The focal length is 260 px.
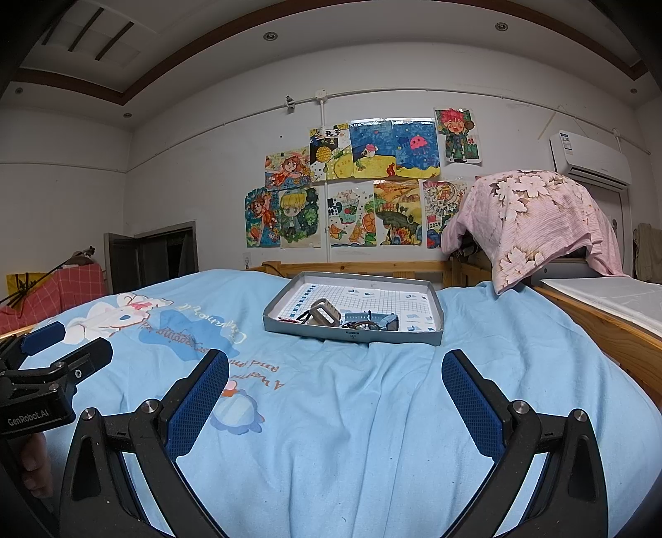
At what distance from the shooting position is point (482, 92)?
1.040 metres

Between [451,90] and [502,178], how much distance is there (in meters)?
0.986

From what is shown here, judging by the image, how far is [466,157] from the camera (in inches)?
45.61

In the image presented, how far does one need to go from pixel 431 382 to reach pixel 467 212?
0.643m

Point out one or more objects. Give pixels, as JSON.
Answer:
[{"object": "tray", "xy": [437, 327]}]

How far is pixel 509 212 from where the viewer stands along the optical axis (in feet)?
1.704

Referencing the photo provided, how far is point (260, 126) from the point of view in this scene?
4.657 ft

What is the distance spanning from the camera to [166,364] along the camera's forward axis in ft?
0.970

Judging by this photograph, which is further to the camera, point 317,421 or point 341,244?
point 341,244

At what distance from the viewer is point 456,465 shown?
155 millimetres

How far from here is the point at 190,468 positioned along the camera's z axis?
0.137 metres

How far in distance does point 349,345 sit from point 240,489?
307 mm

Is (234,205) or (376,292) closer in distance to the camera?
(376,292)

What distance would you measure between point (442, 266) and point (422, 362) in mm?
1034

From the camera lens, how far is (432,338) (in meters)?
0.408

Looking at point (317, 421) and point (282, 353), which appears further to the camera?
point (282, 353)

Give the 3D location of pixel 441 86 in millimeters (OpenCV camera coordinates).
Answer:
(656, -1170, 1105)

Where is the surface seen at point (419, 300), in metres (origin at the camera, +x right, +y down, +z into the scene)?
(0.207, 0.050, 0.585)
